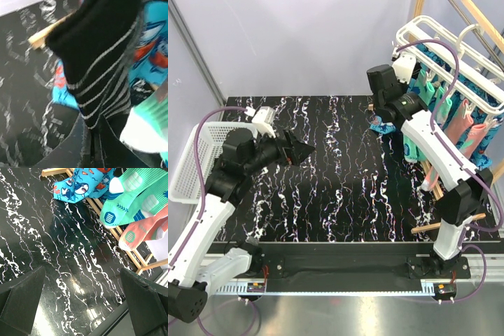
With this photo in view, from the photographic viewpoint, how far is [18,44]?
528mm

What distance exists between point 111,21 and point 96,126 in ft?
0.18

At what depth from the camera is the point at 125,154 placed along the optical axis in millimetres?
90

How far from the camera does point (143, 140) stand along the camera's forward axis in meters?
0.25

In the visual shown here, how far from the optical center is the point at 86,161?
86 millimetres

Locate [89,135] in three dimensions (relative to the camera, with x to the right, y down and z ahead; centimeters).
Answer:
(0.2, 2.0, 11.1)

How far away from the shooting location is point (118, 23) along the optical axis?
8.2cm

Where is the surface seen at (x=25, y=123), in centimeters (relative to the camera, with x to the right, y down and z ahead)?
(-9.9, 6.7, 47.9)

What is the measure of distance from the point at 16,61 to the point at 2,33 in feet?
0.22

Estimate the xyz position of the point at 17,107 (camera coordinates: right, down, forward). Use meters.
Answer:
(-0.114, 0.041, 0.489)

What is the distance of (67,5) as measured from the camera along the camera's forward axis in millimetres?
546

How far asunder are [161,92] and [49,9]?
417 mm

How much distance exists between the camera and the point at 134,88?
48.0 centimetres

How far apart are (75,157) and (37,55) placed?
44.3 cm

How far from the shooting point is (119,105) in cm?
14.0

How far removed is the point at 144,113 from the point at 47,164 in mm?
155

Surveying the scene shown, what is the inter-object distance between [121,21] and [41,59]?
0.44 metres

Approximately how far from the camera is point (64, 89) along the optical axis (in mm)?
483
